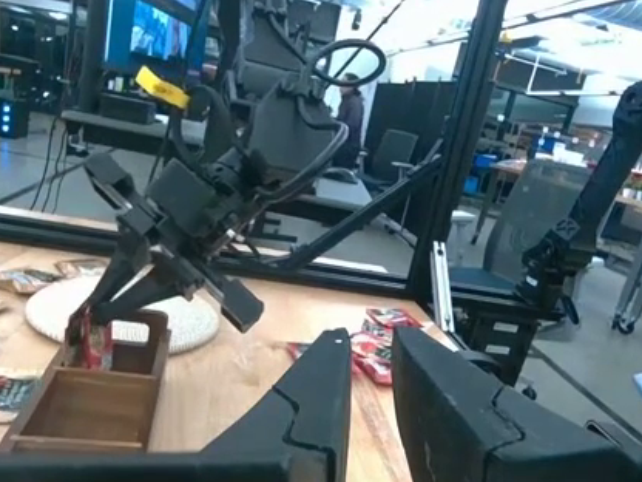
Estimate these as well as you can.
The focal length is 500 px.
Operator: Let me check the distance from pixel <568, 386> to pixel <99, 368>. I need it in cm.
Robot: 259.9 centimeters
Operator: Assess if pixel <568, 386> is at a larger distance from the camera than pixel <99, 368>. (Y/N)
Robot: Y
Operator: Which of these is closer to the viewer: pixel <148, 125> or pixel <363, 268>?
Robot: pixel <363, 268>
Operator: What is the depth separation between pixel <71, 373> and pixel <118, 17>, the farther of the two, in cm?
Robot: 75.3 centimeters
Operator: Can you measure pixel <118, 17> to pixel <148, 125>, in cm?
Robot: 24.2 centimeters
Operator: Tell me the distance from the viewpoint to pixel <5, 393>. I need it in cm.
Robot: 37.5 centimeters
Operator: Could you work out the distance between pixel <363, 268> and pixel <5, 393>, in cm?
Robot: 60.6 centimeters
